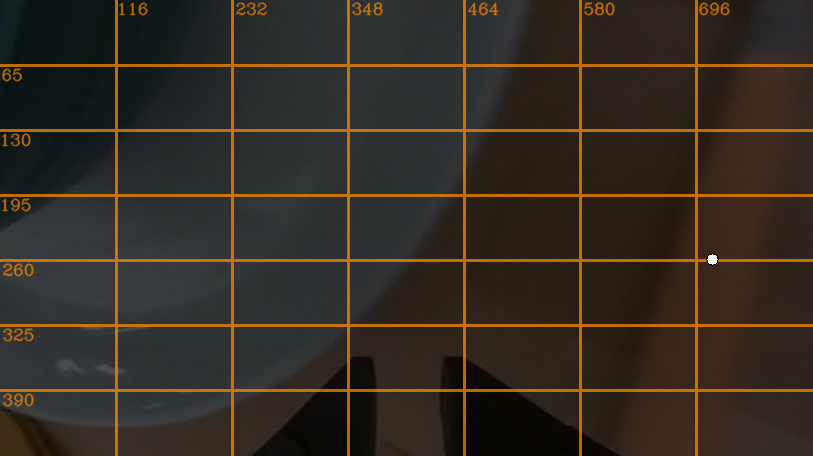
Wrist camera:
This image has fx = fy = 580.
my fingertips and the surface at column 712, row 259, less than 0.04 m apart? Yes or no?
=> No.
